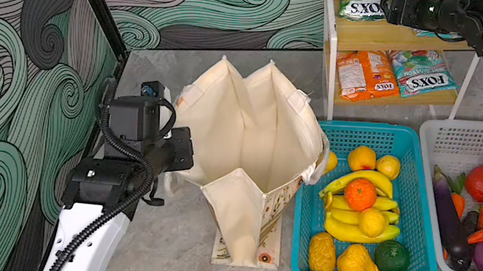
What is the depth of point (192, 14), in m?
1.176
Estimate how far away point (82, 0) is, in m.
1.073
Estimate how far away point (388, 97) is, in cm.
91.6
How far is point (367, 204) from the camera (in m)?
0.848
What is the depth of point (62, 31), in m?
0.983
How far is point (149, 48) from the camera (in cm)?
126.6
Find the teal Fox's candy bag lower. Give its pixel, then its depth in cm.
(420, 73), 92.8 cm
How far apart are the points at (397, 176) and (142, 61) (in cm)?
78.8
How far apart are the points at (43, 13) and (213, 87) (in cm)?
44.0
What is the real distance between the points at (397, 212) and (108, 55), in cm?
91.8
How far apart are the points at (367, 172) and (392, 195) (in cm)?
7.5
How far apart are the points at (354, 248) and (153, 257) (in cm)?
41.8
